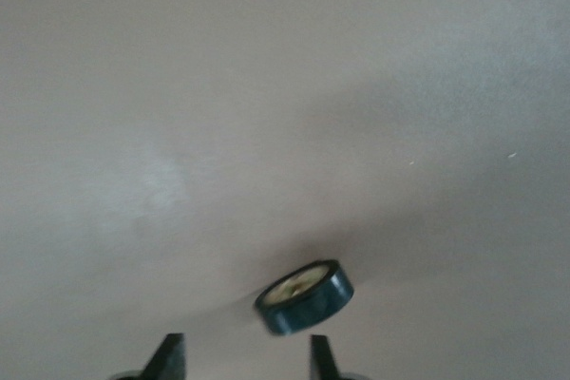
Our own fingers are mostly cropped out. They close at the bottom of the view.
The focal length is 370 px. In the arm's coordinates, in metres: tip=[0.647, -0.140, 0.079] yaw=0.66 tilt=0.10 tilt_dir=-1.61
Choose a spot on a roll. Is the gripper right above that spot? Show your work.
Roll: at (304, 296)
Spot straight below the gripper: (259, 313)
Gap right in the image: about 0.026 m
Gap up in the image: about 0.023 m
Image right, in the arm's axes = (cos(yaw), sin(yaw)) = (cos(0.66), sin(0.66)) = (0.790, 0.613)
Image up, in the arm's axes = (-sin(yaw), cos(yaw)) = (-0.613, 0.790)
Move = gap right * image right + gap up * image up = 0.026 * (0.790, 0.613) + 0.023 * (-0.613, 0.790) = (0.006, 0.034) m
Target = tip + move = (0.647, -0.140) + (0.006, 0.034) = (0.653, -0.106) m
Distance to move = sqrt(0.006^2 + 0.034^2) = 0.035 m
Lined up (within 0.02 m)? 0.035 >= 0.02, so no
